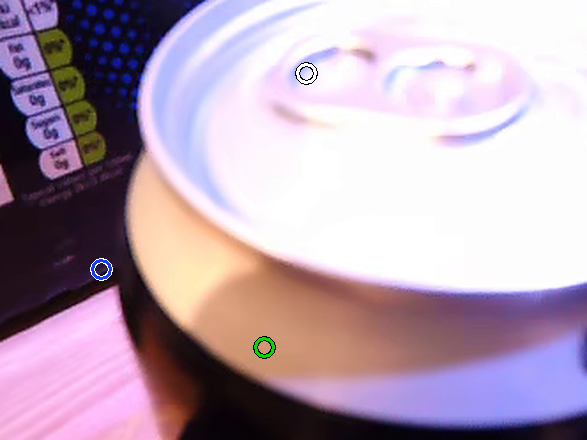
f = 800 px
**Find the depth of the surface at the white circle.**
The depth is 0.073 m.

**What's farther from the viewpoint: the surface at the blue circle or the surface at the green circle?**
I'd go with the surface at the blue circle.

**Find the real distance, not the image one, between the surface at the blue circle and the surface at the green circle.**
Around 0.152 m, point to point.

